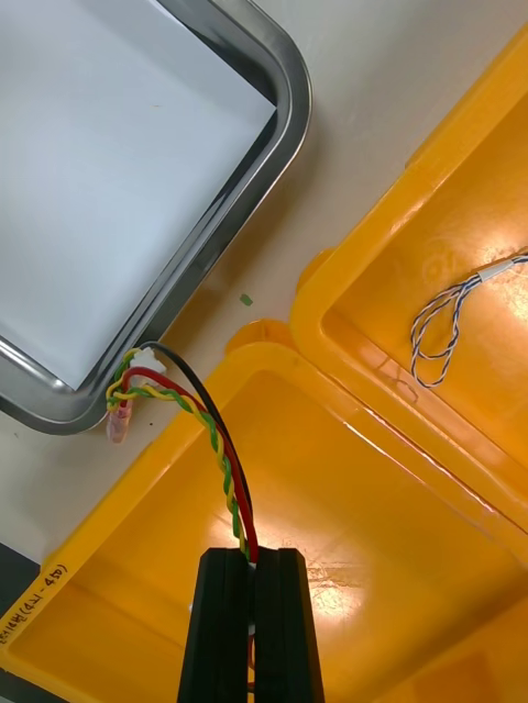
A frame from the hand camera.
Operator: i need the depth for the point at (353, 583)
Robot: 0.347 metres
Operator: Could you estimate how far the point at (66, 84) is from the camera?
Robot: 0.227 metres
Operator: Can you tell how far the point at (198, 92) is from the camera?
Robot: 0.226 metres
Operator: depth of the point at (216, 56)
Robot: 0.219 metres
